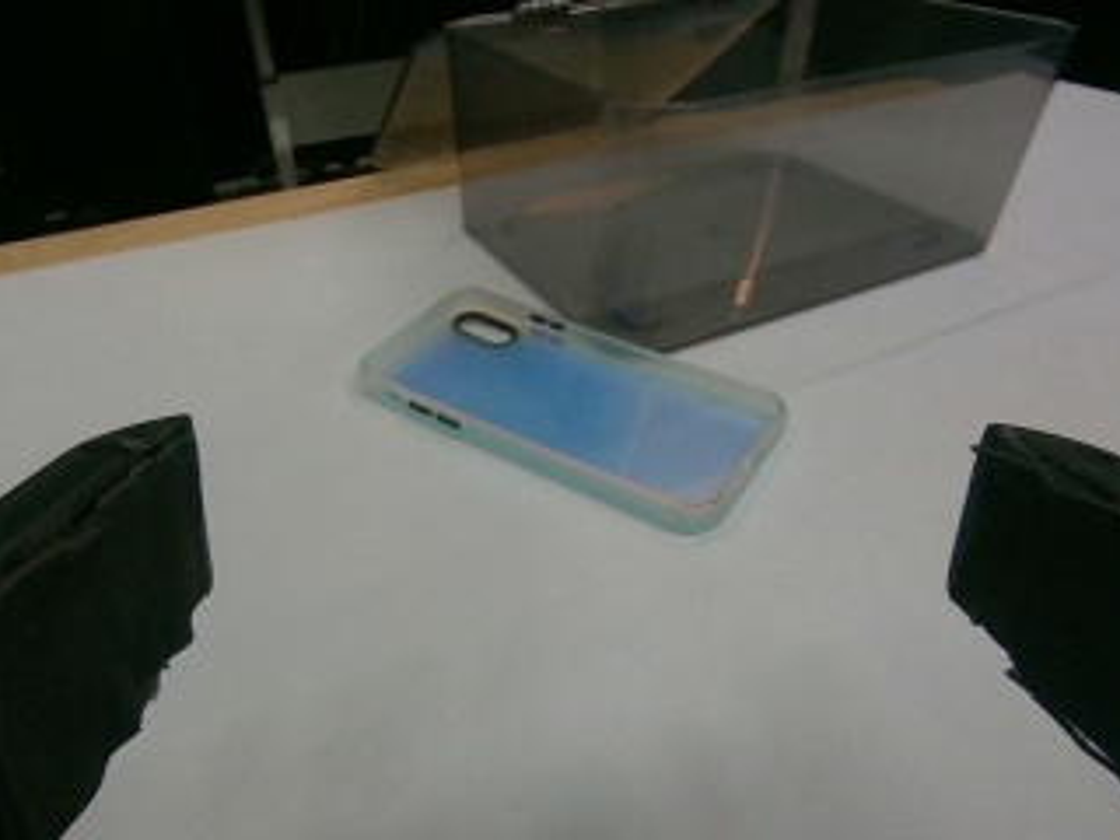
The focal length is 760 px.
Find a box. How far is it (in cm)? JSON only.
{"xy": [736, 159], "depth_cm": 26.5}
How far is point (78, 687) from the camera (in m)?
0.07
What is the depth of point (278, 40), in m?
1.57
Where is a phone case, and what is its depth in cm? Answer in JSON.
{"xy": [628, 425], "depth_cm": 26.9}
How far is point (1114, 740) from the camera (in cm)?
7.1
